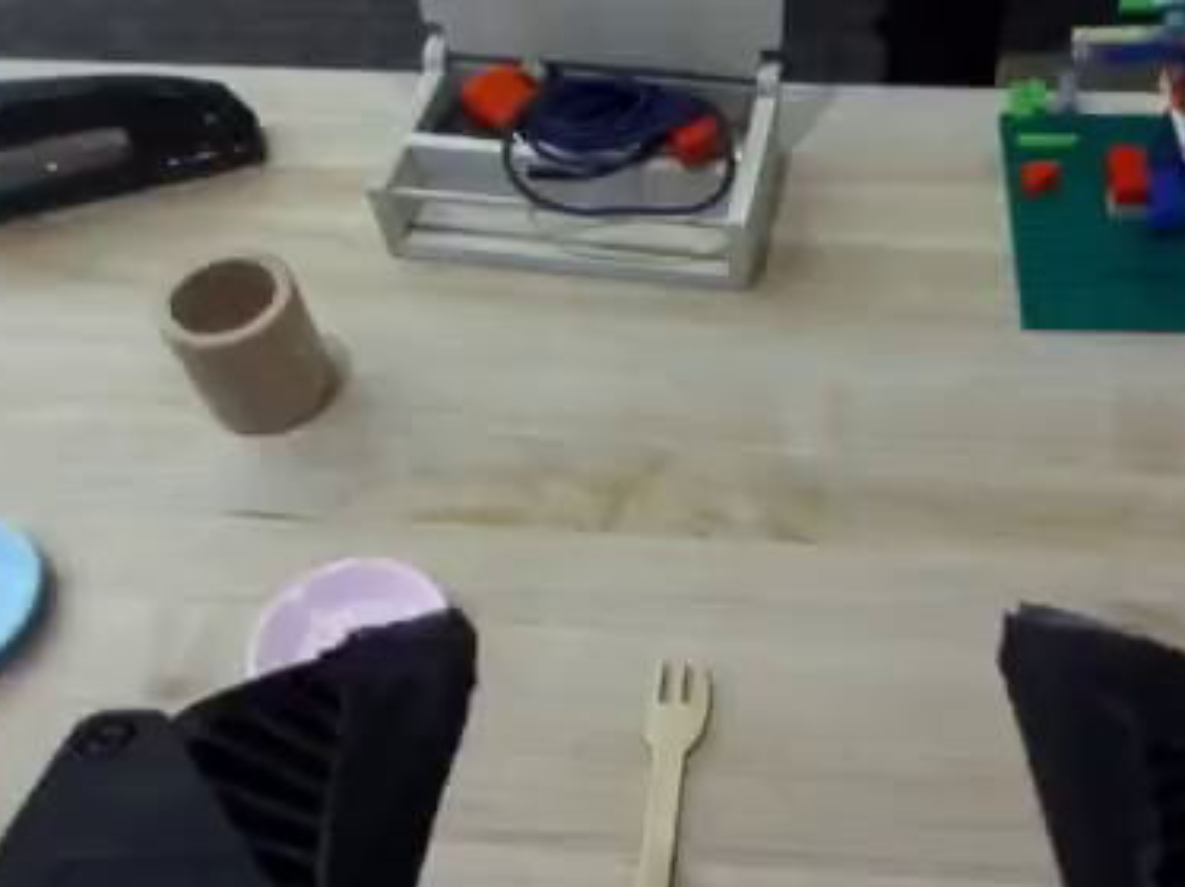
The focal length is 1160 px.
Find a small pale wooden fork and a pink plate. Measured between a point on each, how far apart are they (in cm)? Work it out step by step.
Small pale wooden fork: pixel (676, 708), depth: about 43.8 cm
Pink plate: pixel (353, 597), depth: about 46.4 cm
Offset across the image: about 13.7 cm
Depth offset = 46.4 - 43.8 = 2.6 cm
Distance = sqrt(offset across the image^2 + depth offset^2) = sqrt(13.7^2 + 2.6^2) = 13.9 cm
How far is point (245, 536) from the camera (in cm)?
48.9
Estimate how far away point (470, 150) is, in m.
0.561
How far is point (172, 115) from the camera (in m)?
0.598
